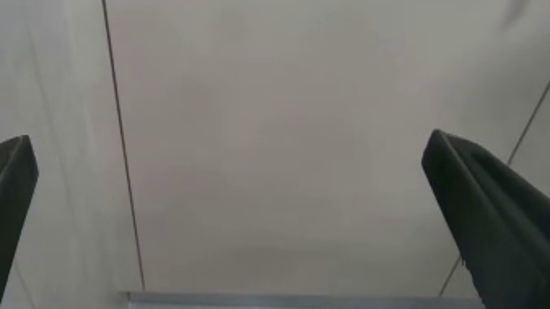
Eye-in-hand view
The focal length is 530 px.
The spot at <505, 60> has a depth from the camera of 0.494 m.
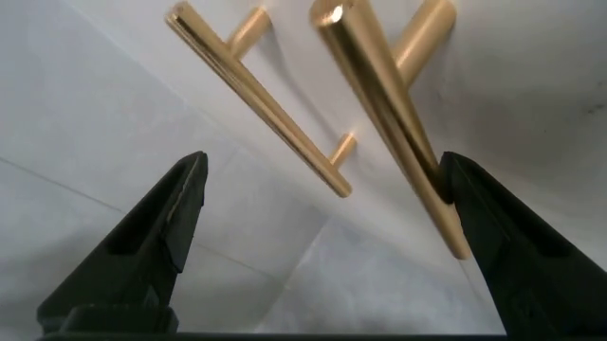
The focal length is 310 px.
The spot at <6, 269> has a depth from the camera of 0.425 m.
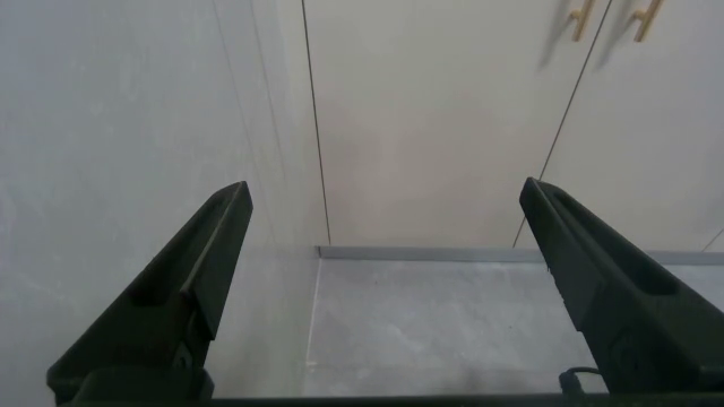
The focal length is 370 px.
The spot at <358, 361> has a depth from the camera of 0.735 m.
